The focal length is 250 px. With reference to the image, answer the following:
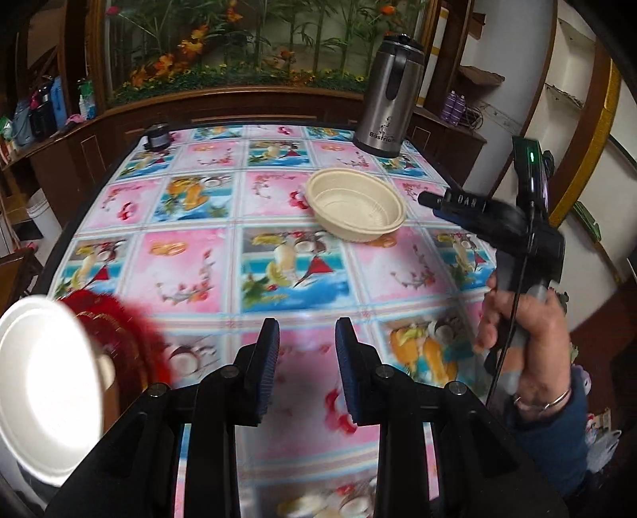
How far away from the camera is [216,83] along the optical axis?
97.3cm

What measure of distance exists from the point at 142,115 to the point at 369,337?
57.04 inches

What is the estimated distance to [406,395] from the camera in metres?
0.064

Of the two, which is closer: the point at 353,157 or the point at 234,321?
the point at 234,321

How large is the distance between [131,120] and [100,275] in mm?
1240

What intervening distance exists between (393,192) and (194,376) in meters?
0.359

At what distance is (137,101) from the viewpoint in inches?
34.33

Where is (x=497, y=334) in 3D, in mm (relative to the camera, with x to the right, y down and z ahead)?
(163, 62, 155)

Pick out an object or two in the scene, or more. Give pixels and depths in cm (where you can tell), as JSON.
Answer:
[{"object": "red plate", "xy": [120, 331], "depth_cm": 18.0}, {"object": "white plate", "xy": [44, 399]}, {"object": "table", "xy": [199, 259], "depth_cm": 28.5}]

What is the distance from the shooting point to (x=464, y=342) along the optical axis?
251 millimetres

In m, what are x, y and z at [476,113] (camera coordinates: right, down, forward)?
(1.146, -0.997, 1.132)

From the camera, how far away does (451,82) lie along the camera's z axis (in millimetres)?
1023

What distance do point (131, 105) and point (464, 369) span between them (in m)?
1.600

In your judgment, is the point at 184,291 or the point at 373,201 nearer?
the point at 184,291

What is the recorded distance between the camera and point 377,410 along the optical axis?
0.209ft

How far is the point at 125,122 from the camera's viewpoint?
2.990 ft

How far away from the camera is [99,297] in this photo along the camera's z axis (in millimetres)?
181

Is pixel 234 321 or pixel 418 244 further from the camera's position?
pixel 418 244
